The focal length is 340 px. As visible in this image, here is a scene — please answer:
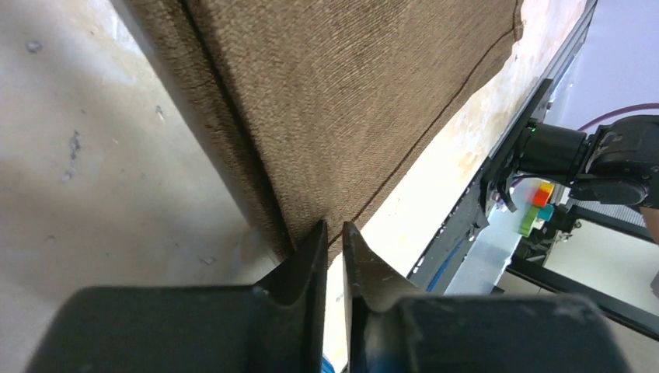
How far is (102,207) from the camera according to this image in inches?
3.16

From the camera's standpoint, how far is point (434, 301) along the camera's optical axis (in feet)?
0.11

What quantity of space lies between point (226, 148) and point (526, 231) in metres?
0.84

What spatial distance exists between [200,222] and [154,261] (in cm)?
1.6

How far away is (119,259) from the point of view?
0.09 meters

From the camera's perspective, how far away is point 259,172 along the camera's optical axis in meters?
0.11

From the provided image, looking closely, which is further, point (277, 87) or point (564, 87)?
point (564, 87)

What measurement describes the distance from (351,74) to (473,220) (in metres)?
0.30

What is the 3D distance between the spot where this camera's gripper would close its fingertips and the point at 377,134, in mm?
48

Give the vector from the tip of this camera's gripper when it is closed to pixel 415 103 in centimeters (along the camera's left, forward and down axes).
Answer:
(-4.2, 2.4, -6.2)

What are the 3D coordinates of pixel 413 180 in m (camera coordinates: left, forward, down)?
(-0.051, 0.219, -0.004)

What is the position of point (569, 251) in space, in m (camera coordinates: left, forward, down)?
(-3.030, 4.300, 0.839)

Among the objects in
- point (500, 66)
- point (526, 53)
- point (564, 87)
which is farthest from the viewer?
point (564, 87)

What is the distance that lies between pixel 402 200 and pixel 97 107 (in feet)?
0.58

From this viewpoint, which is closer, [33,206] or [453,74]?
[33,206]

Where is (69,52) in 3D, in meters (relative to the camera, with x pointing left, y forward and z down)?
(0.052, 0.065, -0.026)

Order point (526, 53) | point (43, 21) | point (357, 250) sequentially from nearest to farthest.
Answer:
1. point (43, 21)
2. point (357, 250)
3. point (526, 53)

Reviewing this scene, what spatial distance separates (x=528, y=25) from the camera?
0.30m

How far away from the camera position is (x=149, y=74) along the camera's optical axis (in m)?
0.08

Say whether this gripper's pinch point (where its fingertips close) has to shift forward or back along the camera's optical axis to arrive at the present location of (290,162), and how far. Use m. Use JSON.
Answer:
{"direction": "back", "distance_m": 0.035}

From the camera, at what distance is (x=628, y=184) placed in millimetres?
309

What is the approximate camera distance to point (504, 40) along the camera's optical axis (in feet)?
0.78

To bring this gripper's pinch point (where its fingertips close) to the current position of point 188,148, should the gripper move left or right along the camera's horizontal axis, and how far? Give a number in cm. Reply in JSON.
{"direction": "left", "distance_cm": 4.0}

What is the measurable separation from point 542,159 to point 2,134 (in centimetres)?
42.7

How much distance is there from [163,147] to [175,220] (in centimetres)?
2.2

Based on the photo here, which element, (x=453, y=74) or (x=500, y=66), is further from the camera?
(x=500, y=66)

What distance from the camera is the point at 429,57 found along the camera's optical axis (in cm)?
16.8
